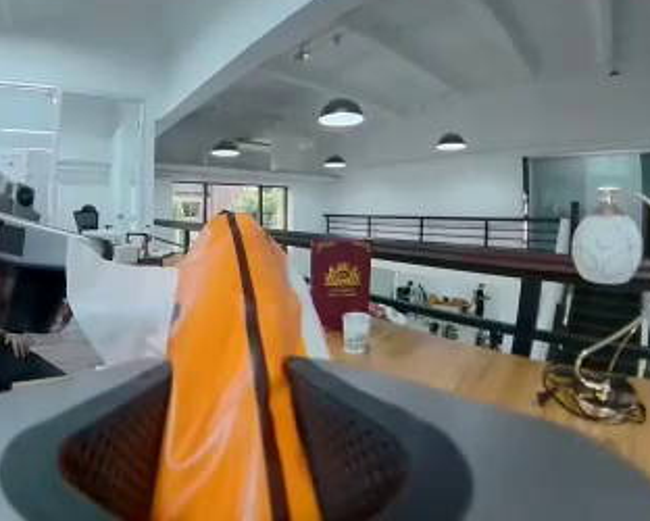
(1) Which of the spot at (309, 1) or the spot at (84, 30) is the shorter distance from the camera?
Solution: The spot at (309, 1)
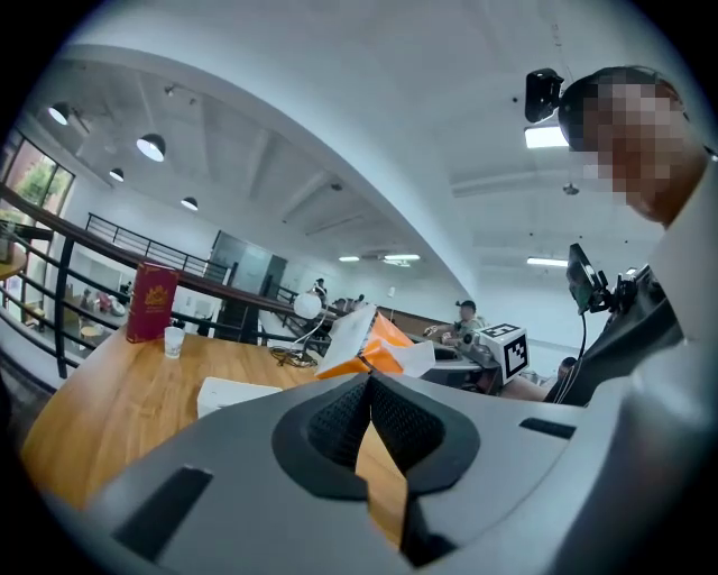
(2) Which of the pack located at (376, 344) or the spot at (226, 167) is the shorter distance from the camera?
Solution: The pack located at (376, 344)
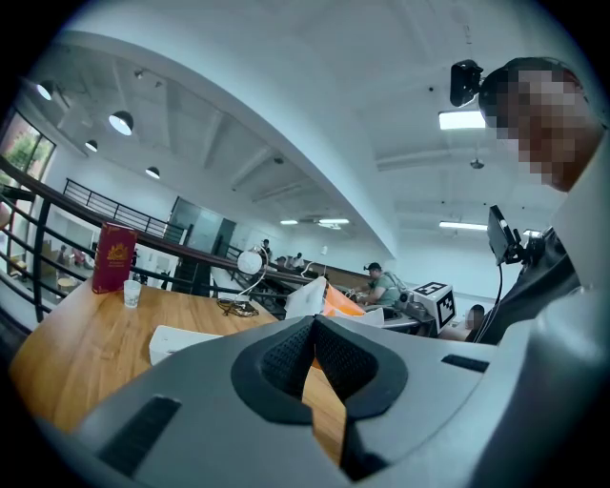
(3) Which of the spot at (198, 135) or the spot at (292, 156) is the shorter distance from the camera?
Solution: The spot at (292, 156)
